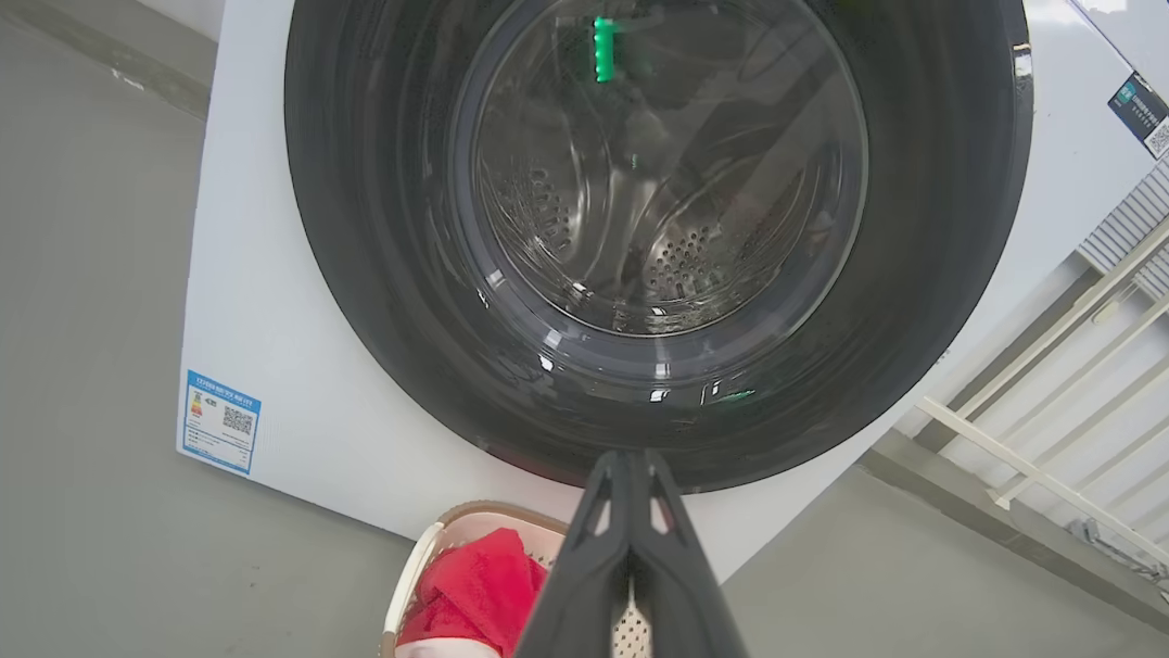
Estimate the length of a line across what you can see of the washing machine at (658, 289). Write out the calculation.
True span ≈ 69.4 cm
Edge pixels: (188, 289), (1032, 289)
Span in the image = 1032 - 188 = 844 px
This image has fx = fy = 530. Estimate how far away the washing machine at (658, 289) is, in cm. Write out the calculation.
Distance = focal length × true span / span in the image = 530 × 69.4 / 844 = 43.6 cm
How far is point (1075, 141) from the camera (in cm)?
35.4
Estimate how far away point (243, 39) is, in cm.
33.7
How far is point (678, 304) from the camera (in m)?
0.46
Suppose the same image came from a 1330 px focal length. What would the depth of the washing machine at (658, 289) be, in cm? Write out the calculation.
Distance = focal length × true span / span in the image = 1330 × 69.4 / 844 = 109.4 cm
